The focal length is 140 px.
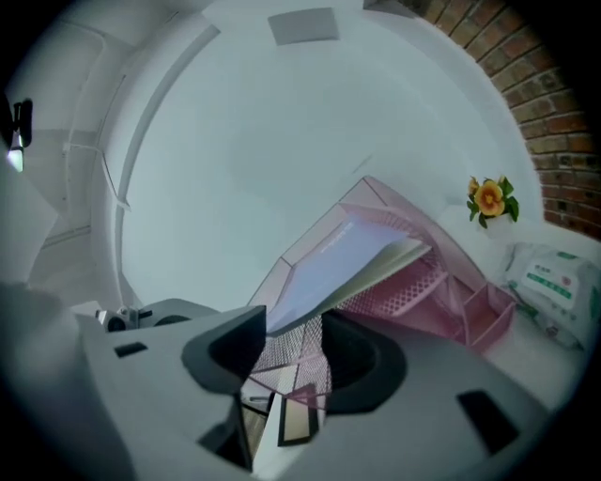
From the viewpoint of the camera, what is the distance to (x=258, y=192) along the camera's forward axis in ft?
1.446

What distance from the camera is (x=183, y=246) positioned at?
1.886 feet

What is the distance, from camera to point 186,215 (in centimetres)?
52.3

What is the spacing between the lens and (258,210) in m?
0.459

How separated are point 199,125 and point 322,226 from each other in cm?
61.9

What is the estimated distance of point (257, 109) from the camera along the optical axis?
362 millimetres

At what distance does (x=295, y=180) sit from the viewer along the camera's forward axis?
1.349 feet

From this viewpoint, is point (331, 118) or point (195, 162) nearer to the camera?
point (331, 118)

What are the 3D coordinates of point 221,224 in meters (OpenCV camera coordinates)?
(-0.290, -0.059, 0.501)

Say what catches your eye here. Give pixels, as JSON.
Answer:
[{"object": "notebook", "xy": [338, 257]}]

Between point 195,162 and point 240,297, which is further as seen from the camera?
point 240,297

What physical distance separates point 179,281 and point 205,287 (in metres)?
0.216

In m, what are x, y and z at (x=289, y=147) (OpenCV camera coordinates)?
(-0.024, -0.277, 0.385)

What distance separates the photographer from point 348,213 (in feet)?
1.138

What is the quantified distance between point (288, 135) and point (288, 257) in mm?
370

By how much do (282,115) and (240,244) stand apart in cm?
46.5

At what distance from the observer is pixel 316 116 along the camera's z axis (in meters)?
0.344
